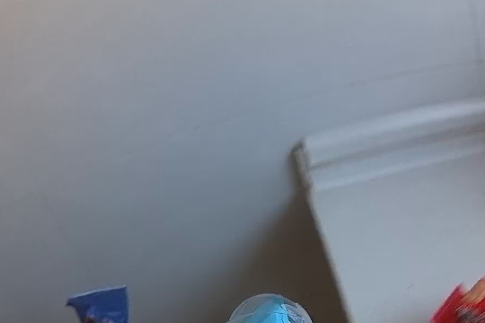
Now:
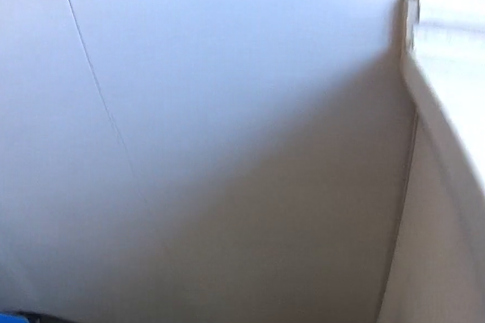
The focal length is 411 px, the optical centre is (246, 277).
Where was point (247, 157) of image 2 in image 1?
[215, 301]
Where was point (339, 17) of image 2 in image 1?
[249, 182]
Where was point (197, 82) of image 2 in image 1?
[162, 253]
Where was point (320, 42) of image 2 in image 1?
[242, 204]
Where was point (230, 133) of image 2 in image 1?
[197, 286]
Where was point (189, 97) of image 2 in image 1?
[159, 266]
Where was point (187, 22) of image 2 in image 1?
[143, 211]
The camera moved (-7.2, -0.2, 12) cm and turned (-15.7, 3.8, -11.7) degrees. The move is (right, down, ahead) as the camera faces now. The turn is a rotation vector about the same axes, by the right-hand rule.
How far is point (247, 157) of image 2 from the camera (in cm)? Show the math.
Same point in image 1: (215, 301)
Lens distortion: small
Corrected for the turn = (215, 301) rotated by (15.7, -3.8, 11.7) degrees = (194, 177)
Parallax in x = 194 − 247 = -53 px
Pixels from centre = 194 − 246 = -52 px
Depth = (focal length × move right − pixels from centre × move ahead) / parallax = (411 × (-7.2) − (-52) × 12) / (-53) = (-2959.2 − (-624)) / (-53) = -2335.2 / (-53) = 44.1 cm
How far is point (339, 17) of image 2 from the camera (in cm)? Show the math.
Same point in image 1: (249, 182)
Lens distortion: too large to triangulate
Depth by eye ≈ 30.4 cm
